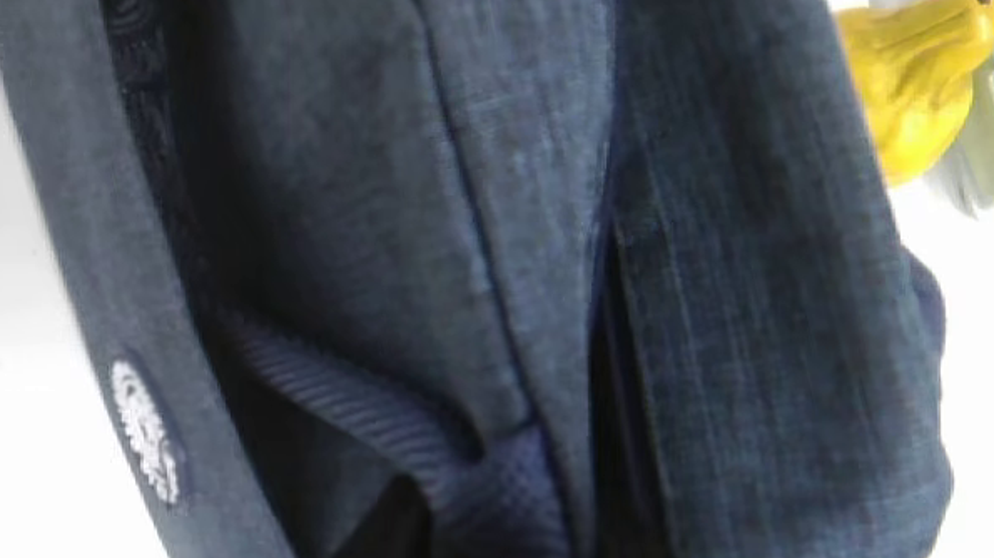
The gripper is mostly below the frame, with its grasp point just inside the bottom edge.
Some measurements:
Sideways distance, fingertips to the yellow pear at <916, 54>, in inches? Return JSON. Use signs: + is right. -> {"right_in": 5.8}
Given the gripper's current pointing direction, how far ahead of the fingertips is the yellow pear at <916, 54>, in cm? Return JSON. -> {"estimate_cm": 20.5}
